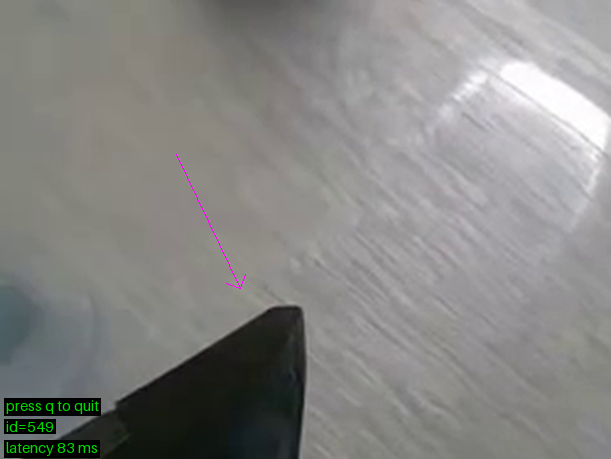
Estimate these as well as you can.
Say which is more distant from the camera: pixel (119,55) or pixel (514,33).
pixel (119,55)

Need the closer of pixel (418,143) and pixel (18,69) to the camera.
pixel (418,143)

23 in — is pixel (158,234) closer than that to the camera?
yes

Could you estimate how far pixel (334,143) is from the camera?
approximately 12.9 in

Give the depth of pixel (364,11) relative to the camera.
approximately 13.1 in

